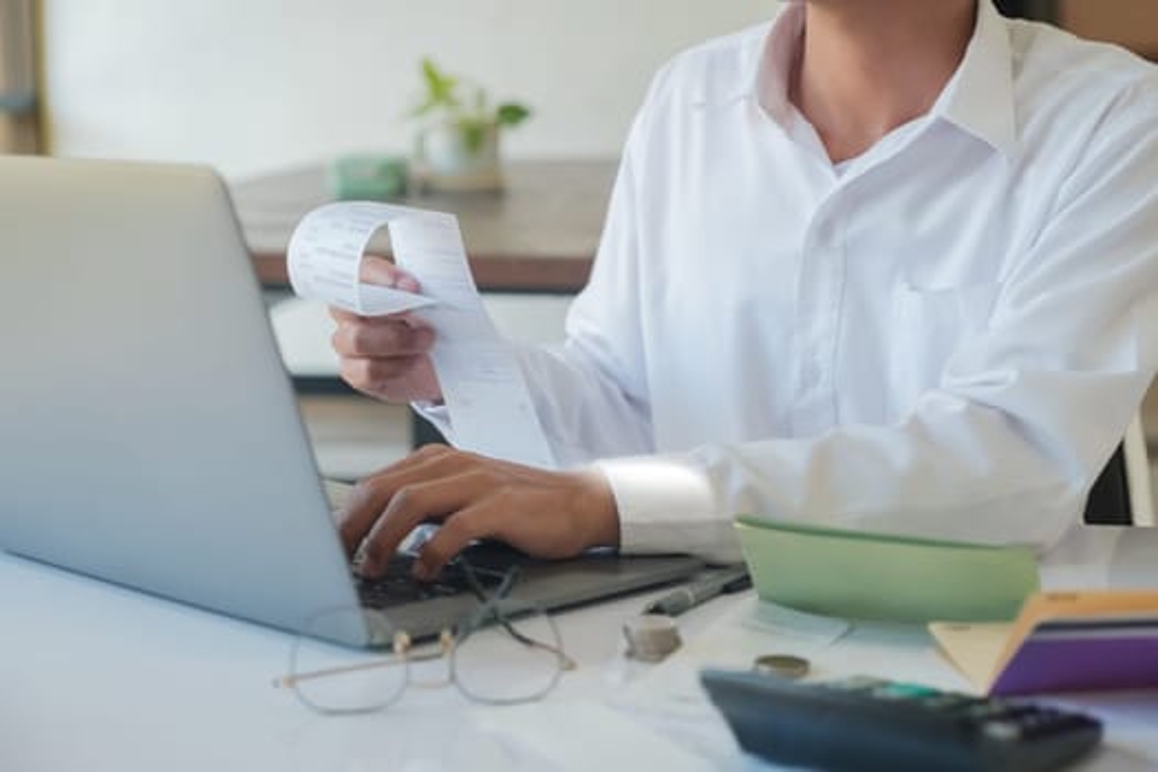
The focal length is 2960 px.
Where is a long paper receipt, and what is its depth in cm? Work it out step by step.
Pixel: (437, 305)
Edges: (327, 206), (554, 466)
Size in pixels = √((554 − 327)² + (466 − 206)²) = 345 px
Physical size ≈ 19.9 cm
Depth = focal length × physical size / size in pixels = 2960 × 19.9 / 345 = 170.7 cm
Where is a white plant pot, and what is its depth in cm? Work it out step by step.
Pixel: (457, 159)
Edges: (415, 153), (501, 166)
Size in pixels = √((501 − 415)² + (166 − 153)²) = 87 px
Physical size ≈ 10.2 cm
Depth = focal length × physical size / size in pixels = 2960 × 10.2 / 87 = 347.0 cm
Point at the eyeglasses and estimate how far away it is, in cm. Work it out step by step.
Pixel: (457, 656)
Edges: (274, 682), (561, 640)
Size in pixels = √((561 − 274)² + (682 − 640)²) = 290 px
Physical size ≈ 14.7 cm
Depth = focal length × physical size / size in pixels = 2960 × 14.7 / 290 = 150.0 cm
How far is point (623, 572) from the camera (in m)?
1.662
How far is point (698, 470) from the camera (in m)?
1.715
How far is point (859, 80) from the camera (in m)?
2.003
